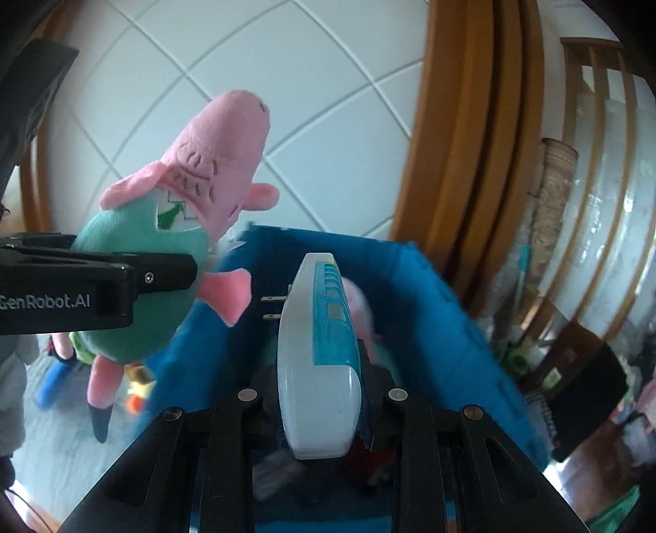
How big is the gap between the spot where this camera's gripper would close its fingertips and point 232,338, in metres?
0.306

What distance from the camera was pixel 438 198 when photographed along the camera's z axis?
2.314ft

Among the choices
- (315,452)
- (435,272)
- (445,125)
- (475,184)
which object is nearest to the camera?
(315,452)

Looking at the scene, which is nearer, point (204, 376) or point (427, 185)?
point (204, 376)

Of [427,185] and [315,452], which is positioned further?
[427,185]

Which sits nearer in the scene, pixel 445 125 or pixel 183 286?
pixel 183 286

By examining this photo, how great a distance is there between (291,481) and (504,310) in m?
1.086

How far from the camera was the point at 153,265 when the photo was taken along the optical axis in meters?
0.082

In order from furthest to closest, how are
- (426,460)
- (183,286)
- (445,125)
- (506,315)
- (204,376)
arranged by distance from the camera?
(506,315)
(445,125)
(204,376)
(183,286)
(426,460)

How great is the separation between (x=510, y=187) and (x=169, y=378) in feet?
3.323

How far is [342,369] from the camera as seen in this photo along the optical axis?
0.244 feet

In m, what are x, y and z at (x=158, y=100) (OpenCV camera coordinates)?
(-0.538, -0.584, 0.535)

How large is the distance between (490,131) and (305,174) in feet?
2.056

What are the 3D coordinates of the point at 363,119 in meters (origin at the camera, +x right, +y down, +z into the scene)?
(0.124, -0.494, 0.666)

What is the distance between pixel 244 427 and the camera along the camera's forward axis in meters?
0.065

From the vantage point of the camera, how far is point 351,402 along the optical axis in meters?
0.071

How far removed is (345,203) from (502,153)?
56.9cm

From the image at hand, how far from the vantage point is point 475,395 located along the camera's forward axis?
11.02 inches

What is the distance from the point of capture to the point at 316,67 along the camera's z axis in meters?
0.565

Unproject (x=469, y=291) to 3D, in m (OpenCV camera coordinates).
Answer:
(0.591, 0.049, 0.898)

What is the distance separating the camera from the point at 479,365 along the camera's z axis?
0.957 feet

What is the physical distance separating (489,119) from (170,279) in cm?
89.8

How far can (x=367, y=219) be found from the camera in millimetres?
843

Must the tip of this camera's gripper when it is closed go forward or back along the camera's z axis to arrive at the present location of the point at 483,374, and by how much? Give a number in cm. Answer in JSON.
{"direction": "forward", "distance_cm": 15.0}

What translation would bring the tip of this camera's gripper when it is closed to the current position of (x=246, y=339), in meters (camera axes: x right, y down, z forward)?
(-0.150, 0.080, 0.335)

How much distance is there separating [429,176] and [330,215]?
0.348 metres

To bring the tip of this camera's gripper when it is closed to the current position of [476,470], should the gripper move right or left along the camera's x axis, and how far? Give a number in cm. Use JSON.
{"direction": "right", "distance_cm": 3.8}
